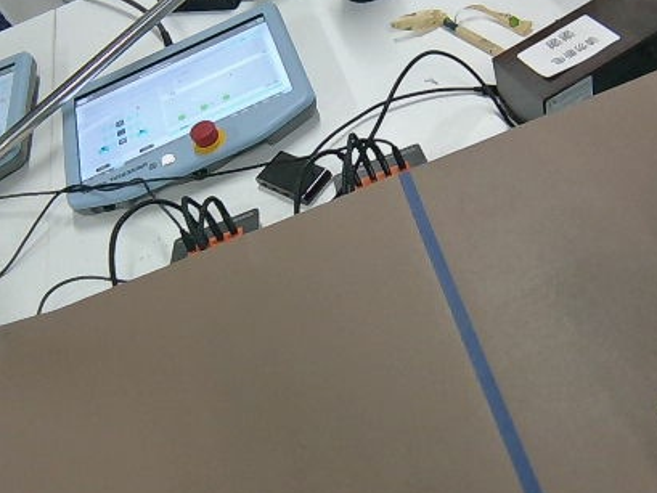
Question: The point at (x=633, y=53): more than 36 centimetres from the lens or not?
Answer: Yes.

